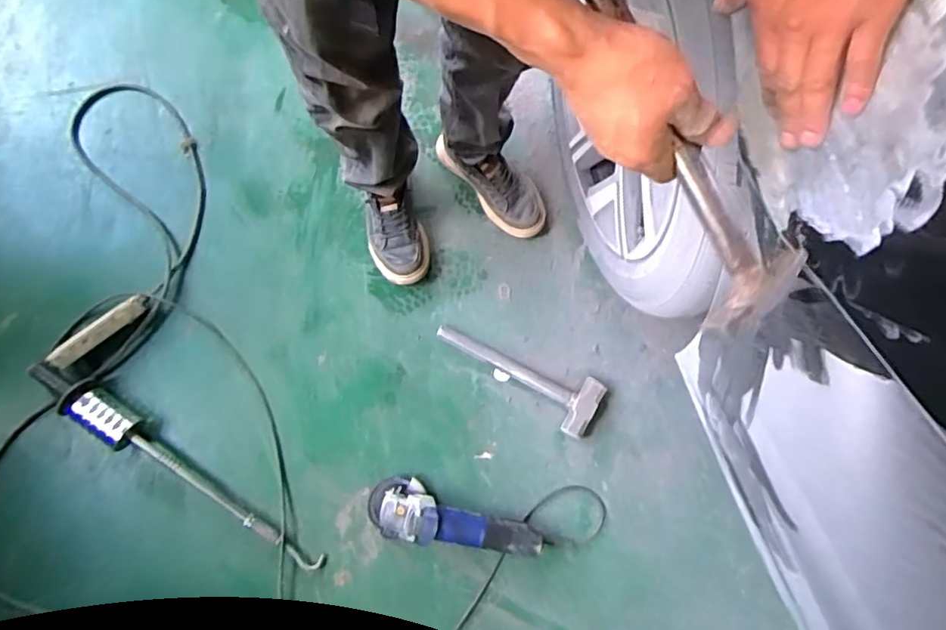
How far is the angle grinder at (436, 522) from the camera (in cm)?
97.2
